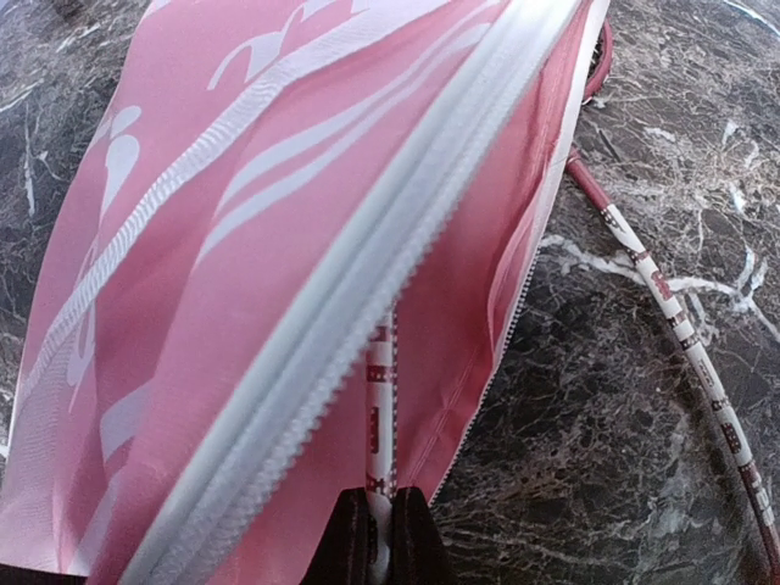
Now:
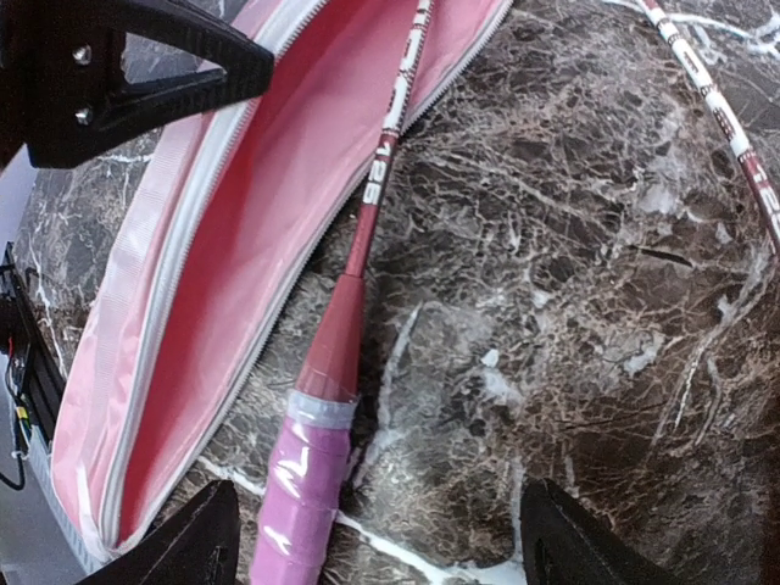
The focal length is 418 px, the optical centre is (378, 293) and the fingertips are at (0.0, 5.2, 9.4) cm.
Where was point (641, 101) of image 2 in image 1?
[652, 419]
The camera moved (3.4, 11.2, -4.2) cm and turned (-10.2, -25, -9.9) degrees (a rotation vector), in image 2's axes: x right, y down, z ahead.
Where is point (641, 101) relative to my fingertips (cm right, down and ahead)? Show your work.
In image 1: (652, 419)
Lens distortion: too large to triangulate
Depth by eye ≈ 11.7 cm
Right of the camera ≈ 9.3 cm
Down from the camera ≈ -6.8 cm
From the fingertips = (right, down, depth) - fingertips = (9.3, -6.8, 11.7) - (0.0, 5.2, 9.4) = (9.3, -12.0, 2.3) cm
Between the fingers? no
